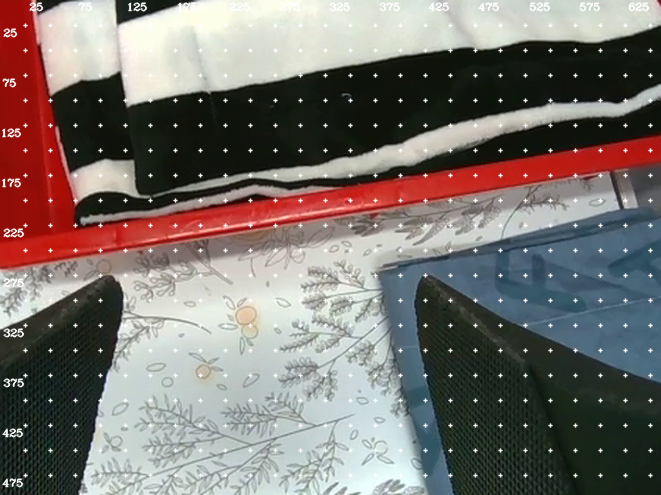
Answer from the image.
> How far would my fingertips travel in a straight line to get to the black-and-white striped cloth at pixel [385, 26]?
The gap from the gripper tips to the black-and-white striped cloth at pixel [385, 26] is around 235 mm.
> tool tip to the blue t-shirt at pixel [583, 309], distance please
The distance separating the blue t-shirt at pixel [583, 309] from the fingertips is 264 mm.
